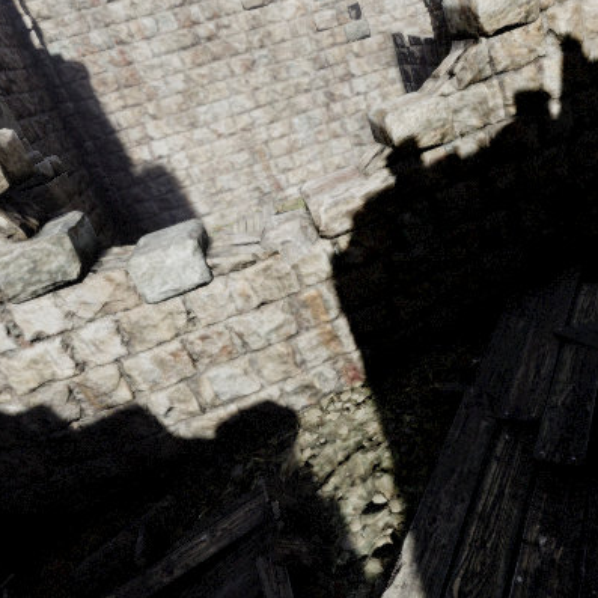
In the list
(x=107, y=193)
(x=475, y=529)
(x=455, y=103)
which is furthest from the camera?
(x=107, y=193)

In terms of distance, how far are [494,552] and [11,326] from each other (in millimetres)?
4552

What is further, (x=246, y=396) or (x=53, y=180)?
(x=53, y=180)

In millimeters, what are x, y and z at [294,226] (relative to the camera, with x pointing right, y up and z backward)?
(-25, 758, -4954)

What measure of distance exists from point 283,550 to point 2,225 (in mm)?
3607

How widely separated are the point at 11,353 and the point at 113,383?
3.09 feet

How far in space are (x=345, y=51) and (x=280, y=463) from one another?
1128 cm

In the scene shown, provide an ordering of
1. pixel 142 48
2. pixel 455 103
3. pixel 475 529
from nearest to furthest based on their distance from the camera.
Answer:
1. pixel 475 529
2. pixel 455 103
3. pixel 142 48

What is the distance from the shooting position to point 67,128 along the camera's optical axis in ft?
40.5

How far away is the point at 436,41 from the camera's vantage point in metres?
9.11

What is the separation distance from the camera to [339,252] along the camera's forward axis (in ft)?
16.7

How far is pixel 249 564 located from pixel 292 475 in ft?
3.46

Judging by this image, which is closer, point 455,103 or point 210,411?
point 455,103

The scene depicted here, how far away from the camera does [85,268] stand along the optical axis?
4864 millimetres

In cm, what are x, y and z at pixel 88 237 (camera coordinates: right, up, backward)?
(-209, 66, -522)

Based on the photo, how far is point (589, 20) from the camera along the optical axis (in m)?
4.40

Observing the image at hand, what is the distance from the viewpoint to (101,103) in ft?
41.2

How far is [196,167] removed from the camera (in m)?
13.5

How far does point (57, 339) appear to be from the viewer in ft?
16.8

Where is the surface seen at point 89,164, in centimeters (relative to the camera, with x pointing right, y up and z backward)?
(-525, 350, -1290)

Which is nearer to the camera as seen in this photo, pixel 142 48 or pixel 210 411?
pixel 210 411

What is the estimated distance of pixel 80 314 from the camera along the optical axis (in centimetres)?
504

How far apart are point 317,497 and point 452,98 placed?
411 cm
